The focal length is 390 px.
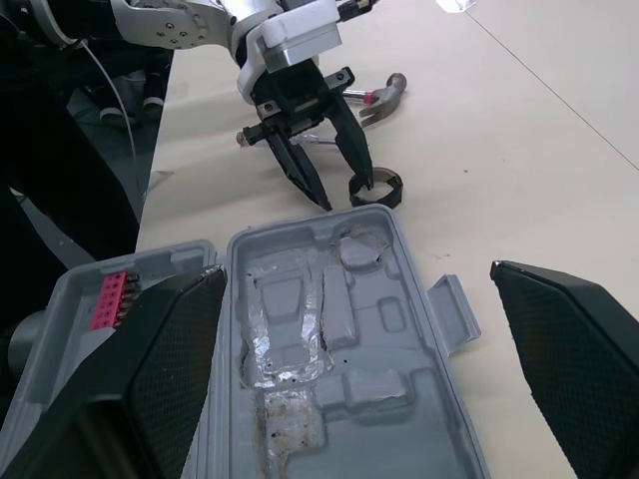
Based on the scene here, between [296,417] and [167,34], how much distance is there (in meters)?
0.29

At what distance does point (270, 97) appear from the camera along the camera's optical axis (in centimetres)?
27.6

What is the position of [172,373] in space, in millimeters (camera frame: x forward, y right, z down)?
(68, -26, 23)

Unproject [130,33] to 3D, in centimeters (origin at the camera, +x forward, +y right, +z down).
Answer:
(30.5, -15.1, -16.3)

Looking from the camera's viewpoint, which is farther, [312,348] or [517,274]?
[312,348]

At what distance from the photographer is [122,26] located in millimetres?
301

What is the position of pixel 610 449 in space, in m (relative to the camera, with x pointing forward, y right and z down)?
(0.062, 0.046, 0.034)

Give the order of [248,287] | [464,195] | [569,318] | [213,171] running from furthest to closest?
[213,171], [464,195], [248,287], [569,318]

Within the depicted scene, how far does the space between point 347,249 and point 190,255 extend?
0.366 feet

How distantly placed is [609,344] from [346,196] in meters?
0.27

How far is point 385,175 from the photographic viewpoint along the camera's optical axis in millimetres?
320

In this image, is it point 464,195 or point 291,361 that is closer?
point 291,361

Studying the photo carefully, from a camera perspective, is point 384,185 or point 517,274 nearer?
point 517,274

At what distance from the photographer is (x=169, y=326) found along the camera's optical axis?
0.222ft

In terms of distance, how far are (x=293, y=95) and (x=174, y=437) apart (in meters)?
0.25

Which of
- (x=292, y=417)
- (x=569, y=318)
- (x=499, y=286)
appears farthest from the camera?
(x=292, y=417)

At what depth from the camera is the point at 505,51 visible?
0.45 m

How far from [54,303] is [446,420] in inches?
10.15

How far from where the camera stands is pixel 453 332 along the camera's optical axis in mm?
216

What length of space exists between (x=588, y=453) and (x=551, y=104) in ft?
1.29

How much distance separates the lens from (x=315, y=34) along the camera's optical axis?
221 millimetres

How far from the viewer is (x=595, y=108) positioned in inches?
14.24

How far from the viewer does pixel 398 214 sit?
0.998 feet
